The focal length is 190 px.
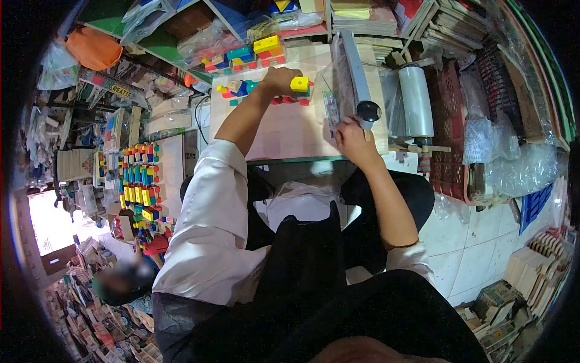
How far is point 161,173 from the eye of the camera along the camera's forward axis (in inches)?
30.70

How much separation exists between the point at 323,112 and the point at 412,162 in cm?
55.6

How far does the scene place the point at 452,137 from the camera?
559mm

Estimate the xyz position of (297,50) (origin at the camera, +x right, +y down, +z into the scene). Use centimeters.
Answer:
(-0.3, -47.0, 53.1)

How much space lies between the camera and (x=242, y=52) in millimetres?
475

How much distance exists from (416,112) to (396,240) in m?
0.51

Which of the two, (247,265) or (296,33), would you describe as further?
(296,33)

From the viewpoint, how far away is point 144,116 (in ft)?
2.89

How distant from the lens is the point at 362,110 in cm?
31.9

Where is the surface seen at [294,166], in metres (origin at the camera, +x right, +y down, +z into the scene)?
(-0.018, -0.082, 0.892)

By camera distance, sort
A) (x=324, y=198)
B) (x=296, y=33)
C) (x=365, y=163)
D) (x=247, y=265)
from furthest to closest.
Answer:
(x=324, y=198) > (x=296, y=33) > (x=365, y=163) > (x=247, y=265)

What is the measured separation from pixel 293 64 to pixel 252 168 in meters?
0.55

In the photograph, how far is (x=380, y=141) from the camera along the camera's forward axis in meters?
0.51

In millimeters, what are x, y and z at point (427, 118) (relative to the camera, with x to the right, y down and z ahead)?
(475, -241, 531)

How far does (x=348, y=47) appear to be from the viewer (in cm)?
36.5

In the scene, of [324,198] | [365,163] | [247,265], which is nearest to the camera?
[247,265]

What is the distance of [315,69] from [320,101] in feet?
0.41

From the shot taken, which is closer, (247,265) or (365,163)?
(247,265)

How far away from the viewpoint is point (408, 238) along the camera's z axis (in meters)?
0.32

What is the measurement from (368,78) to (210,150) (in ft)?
1.66

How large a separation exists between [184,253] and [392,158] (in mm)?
882

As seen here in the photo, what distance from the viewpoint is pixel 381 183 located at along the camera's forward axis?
1.138 ft
